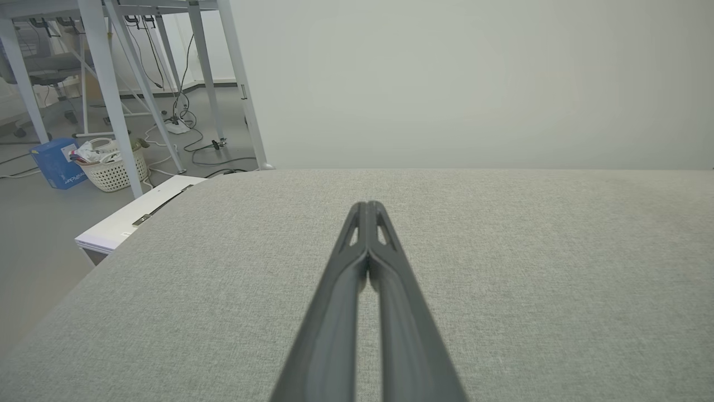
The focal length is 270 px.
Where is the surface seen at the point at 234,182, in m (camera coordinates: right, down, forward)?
(-0.209, -0.015, 0.463)

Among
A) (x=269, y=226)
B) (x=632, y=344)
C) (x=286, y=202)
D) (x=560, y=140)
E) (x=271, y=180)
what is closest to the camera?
(x=632, y=344)

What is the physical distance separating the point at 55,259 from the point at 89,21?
776 millimetres

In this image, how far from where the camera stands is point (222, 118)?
202.8cm

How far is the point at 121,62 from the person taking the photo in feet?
7.90

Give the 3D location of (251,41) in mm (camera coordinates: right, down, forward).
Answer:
(-234, -333, 597)

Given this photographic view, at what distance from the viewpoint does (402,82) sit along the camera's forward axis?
0.60 m

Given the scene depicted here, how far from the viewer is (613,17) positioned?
48.5 cm

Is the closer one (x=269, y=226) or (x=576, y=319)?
(x=576, y=319)

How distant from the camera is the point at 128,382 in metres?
0.20

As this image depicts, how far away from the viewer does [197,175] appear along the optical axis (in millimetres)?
1299

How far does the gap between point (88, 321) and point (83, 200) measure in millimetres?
1351

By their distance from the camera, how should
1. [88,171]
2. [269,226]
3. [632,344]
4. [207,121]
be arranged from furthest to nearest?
[207,121]
[88,171]
[269,226]
[632,344]

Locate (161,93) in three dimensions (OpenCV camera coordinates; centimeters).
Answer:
(-184.0, -91.7, 250.3)

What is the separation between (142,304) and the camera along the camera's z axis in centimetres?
25.6

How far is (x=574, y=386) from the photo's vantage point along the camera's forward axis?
0.18 metres

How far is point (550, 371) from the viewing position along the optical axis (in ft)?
0.62

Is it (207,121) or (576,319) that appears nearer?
(576,319)

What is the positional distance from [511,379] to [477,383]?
0.079 ft

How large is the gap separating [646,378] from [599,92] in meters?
0.60

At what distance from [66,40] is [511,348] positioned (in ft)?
9.97

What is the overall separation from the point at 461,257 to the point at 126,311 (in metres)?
0.33

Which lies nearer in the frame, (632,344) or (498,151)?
(632,344)
